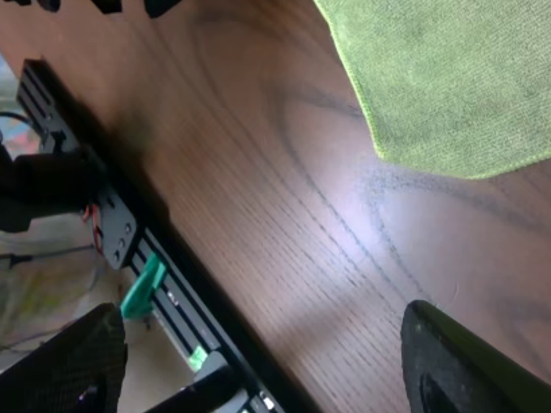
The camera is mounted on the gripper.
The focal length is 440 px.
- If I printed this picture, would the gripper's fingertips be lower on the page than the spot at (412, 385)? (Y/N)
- N.
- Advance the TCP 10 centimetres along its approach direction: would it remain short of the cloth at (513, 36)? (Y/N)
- Y
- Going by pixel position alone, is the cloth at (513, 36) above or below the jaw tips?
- In the image, the cloth at (513, 36) is above the jaw tips.
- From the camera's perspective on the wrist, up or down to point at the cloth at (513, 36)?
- Go up.
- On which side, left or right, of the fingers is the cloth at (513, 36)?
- From what I can see, right.
